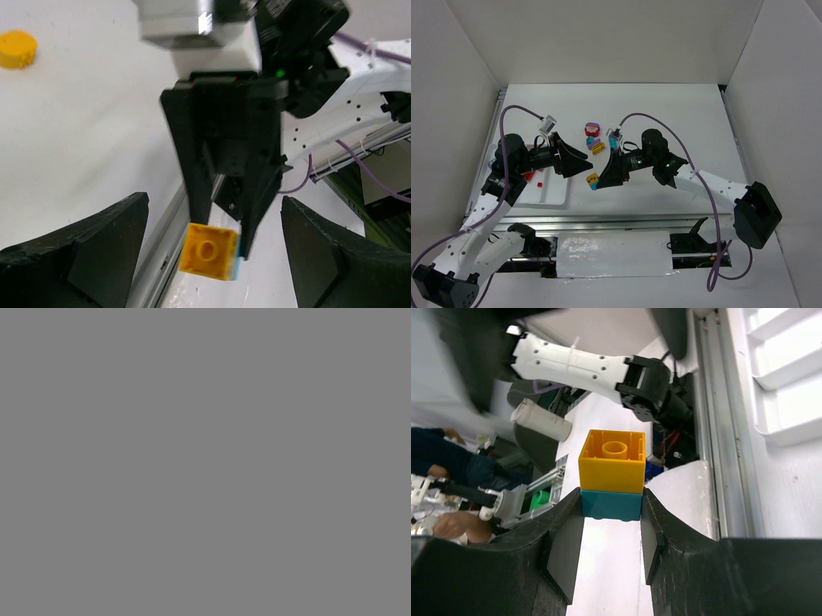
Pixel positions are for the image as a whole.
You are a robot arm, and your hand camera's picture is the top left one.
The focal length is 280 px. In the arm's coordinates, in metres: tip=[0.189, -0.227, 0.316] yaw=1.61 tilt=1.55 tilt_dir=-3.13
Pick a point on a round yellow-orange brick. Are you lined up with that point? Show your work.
Round yellow-orange brick: at (15, 49)
Where the gripper would land if it went straight down: (61, 300)
Offset right in the picture ≈ -0.180 m
Offset up in the picture ≈ 0.314 m
Picture right, in the arm's axes = (cos(yaw), sin(yaw)) = (cos(1.61), sin(1.61)) = (-0.039, 0.999)
Picture up, in the arm's axes = (-sin(yaw), cos(yaw)) = (-0.999, -0.039)
Move = offset right × picture right + offset up × picture up = -0.180 × (-0.039, 0.999) + 0.314 × (-0.999, -0.039) = (-0.307, -0.192) m
Target = tip + move = (0.189, -0.227) + (-0.307, -0.192) = (-0.118, -0.419) m
Length of the move = √((-0.307)² + (-0.192)²) = 0.362 m
Lined up (within 0.02 m)? 0.362 ≥ 0.02, so no
